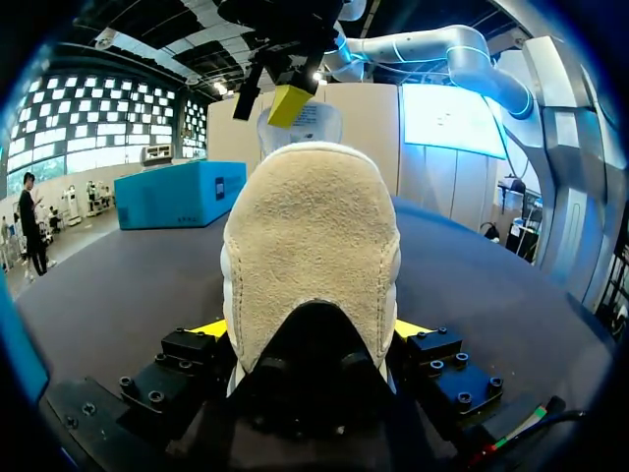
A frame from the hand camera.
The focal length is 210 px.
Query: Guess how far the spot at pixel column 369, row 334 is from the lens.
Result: 74 mm
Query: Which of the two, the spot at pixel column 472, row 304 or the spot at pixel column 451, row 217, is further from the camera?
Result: the spot at pixel column 451, row 217
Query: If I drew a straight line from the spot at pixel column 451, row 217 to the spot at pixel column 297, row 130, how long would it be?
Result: 2650 mm
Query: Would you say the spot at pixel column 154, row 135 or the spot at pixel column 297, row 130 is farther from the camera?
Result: the spot at pixel column 154, row 135
